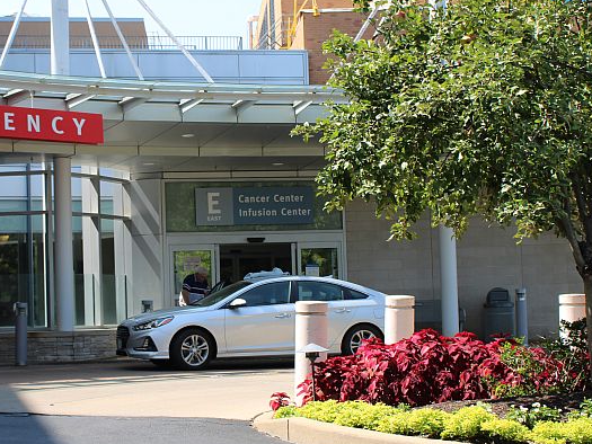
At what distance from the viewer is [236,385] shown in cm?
1432

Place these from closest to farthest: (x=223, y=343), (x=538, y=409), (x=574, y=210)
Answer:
(x=538, y=409) < (x=574, y=210) < (x=223, y=343)

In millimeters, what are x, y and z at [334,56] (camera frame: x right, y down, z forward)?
(362, -1583, 10488)

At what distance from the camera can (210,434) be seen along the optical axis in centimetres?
970

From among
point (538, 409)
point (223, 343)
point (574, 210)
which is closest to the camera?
point (538, 409)

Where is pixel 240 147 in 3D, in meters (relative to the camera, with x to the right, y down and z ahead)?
(-1.14, -1.55, 22.39)

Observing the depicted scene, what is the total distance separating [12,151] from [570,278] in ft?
42.4

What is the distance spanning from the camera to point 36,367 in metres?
18.1

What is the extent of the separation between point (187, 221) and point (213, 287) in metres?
1.60

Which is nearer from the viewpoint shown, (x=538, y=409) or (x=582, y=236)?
(x=538, y=409)

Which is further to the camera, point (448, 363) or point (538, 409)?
point (448, 363)

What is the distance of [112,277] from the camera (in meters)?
23.2

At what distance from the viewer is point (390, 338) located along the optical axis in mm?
12700

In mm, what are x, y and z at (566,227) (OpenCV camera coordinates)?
(2320, 45, 9599)

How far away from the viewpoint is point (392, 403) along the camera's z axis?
10.2 metres

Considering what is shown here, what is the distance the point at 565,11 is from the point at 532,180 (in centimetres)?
153

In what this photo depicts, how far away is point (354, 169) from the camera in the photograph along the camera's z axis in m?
9.28

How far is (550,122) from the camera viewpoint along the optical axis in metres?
8.60

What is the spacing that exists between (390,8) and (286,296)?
27.8 feet

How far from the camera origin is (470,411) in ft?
27.3

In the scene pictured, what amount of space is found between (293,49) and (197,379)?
18.2 meters

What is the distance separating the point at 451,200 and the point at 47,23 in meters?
28.2

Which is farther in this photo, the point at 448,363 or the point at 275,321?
the point at 275,321
